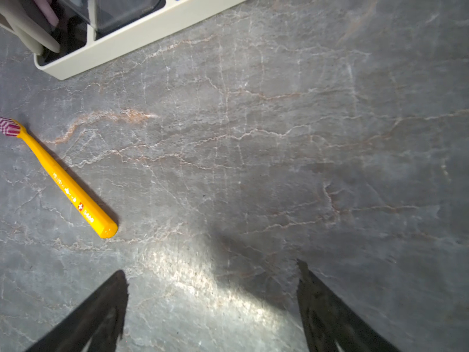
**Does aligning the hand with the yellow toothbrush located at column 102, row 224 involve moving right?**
nope

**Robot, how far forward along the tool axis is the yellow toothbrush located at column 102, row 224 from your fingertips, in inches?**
~2.3 inches

